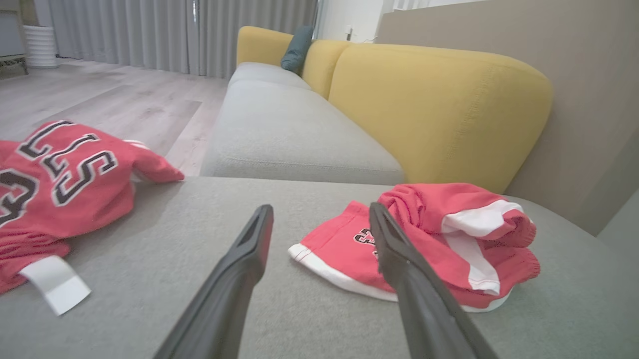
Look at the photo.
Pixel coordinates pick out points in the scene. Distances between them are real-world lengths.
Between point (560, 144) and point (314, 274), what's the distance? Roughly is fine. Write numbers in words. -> Eight hundred eleven millimetres
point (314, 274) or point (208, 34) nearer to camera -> Point (314, 274)
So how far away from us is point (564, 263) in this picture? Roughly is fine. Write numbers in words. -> Three hundred sixty-four millimetres
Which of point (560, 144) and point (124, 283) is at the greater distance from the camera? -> Point (560, 144)
